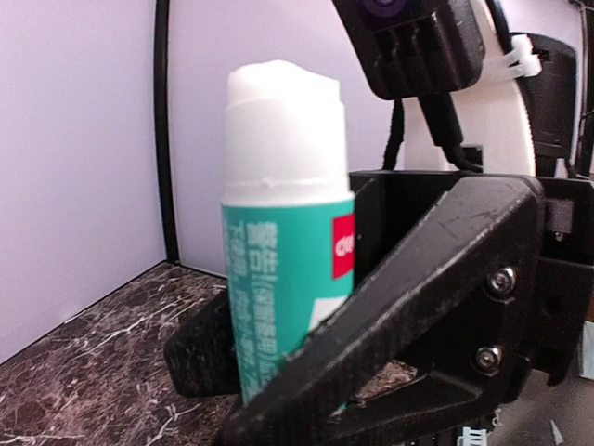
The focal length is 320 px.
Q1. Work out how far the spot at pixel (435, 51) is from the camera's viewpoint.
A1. 2.7 inches

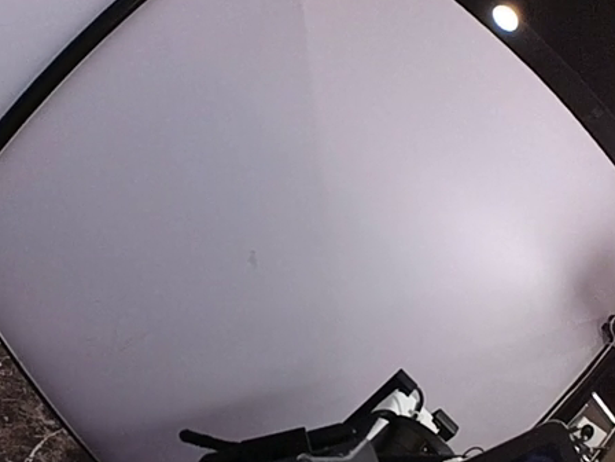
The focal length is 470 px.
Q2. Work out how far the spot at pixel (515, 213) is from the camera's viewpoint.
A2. 26.8 inches

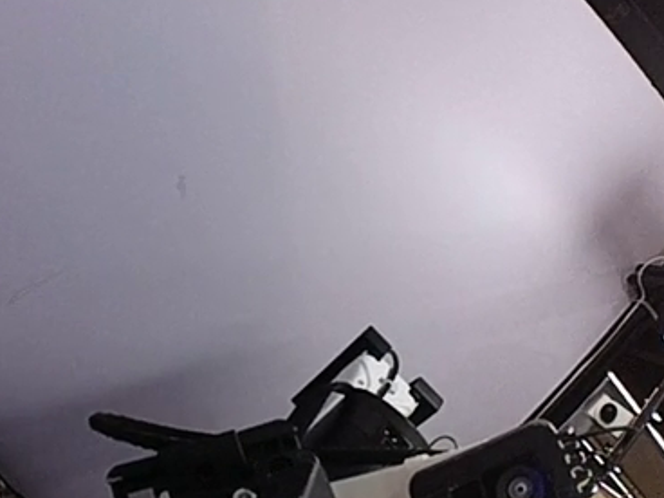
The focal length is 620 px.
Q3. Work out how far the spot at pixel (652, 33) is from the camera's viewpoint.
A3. 88.7 inches

